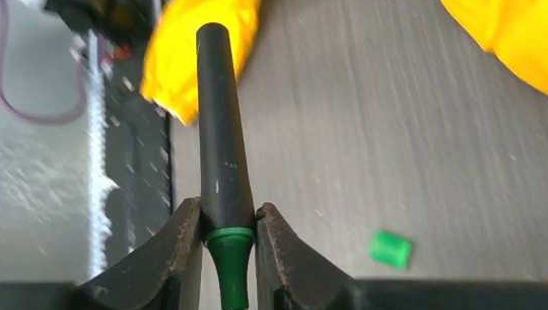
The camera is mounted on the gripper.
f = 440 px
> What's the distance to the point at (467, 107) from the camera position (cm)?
39.7
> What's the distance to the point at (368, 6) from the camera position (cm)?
45.4
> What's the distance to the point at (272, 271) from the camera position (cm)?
9.6
